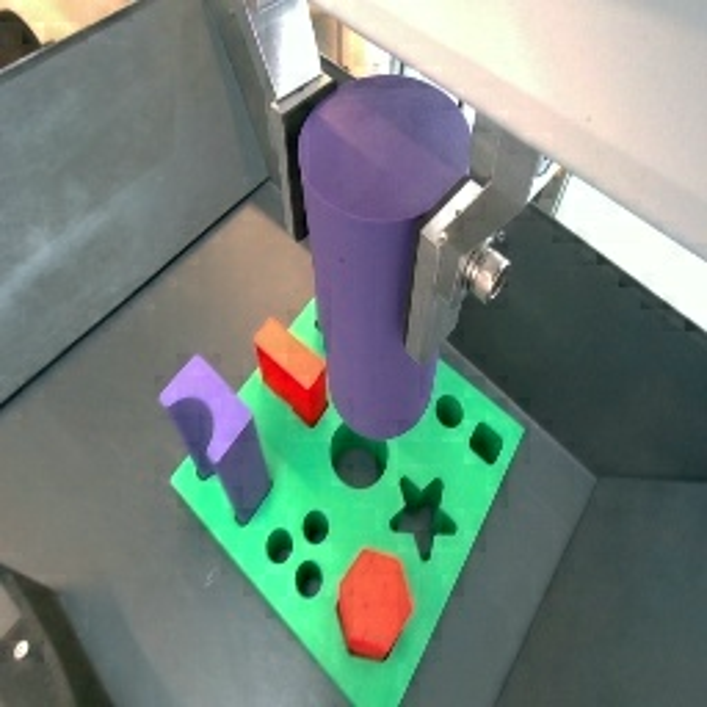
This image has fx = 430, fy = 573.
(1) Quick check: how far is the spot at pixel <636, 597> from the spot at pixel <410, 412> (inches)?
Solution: 11.2 inches.
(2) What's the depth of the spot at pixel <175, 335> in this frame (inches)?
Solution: 19.6 inches.
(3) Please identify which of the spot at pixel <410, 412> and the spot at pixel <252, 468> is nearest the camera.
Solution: The spot at pixel <410, 412>.
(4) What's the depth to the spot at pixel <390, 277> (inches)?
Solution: 4.9 inches.
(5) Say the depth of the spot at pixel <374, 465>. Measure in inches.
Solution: 16.9 inches.
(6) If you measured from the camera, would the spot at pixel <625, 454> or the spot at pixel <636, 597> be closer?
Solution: The spot at pixel <636, 597>.
